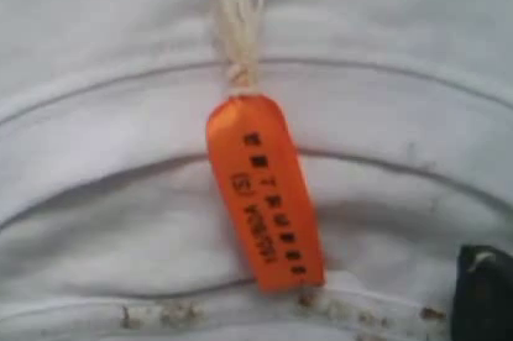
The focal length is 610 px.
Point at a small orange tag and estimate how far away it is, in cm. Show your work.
Location: (265, 192)
Opposite edges: (227, 206), (304, 182)
Apparent size = sqrt((304 - 227)**2 + (206 - 182)**2) = 81 px
Physical size ~ 1.5 cm
Depth = focal length * physical size / apparent size = 610 * 1.5 / 81 = 11.3 cm
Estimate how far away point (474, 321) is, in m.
0.112
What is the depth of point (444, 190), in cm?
11.8
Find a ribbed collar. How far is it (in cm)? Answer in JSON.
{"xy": [122, 329], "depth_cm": 13.5}
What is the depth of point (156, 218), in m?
0.123
